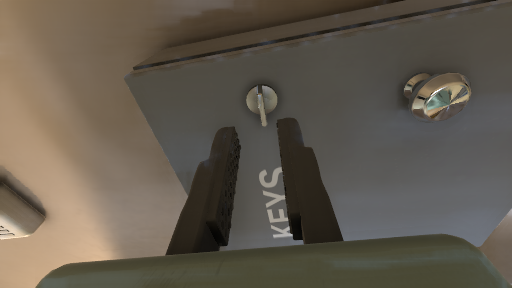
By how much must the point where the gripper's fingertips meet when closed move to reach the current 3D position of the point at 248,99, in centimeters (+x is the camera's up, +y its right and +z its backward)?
(1.8, -0.7, -2.5)

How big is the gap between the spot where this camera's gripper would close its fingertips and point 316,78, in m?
0.058

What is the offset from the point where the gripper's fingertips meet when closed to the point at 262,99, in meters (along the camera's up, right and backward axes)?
(0.014, 0.003, -0.008)

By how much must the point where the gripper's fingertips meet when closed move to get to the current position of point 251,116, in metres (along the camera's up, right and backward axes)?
(0.007, -0.005, -0.040)

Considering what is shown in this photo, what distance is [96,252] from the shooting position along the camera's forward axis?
0.486m

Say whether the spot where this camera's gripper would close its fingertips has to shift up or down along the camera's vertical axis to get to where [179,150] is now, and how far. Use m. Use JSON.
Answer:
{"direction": "down", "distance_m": 0.022}

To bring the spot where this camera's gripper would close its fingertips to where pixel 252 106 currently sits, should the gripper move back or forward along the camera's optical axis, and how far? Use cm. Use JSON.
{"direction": "forward", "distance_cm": 2.8}

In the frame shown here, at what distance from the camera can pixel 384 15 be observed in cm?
15.8

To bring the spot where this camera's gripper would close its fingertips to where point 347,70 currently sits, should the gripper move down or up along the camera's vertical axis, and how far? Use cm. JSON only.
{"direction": "up", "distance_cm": 3.7}

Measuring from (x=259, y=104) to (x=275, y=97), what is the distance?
2.1 centimetres

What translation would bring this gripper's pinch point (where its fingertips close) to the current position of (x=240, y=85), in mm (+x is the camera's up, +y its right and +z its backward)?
(28, -13, -25)

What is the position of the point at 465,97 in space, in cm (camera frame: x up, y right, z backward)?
(2.8, 12.8, -12.9)

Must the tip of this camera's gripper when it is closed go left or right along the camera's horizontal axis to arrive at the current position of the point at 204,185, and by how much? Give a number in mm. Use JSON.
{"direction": "left", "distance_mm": 21}

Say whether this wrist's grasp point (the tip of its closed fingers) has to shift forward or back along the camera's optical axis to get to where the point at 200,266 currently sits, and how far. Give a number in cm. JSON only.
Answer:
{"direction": "back", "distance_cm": 9.4}

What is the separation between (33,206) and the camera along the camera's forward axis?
391 millimetres

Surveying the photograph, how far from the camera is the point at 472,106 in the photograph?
0.167 m

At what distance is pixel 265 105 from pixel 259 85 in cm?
1.7

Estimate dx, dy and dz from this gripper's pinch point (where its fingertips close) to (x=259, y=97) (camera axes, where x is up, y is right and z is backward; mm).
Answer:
(15, 1, -7)

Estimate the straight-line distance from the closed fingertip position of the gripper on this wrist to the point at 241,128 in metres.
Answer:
0.049

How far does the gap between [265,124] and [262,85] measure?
0.029 meters
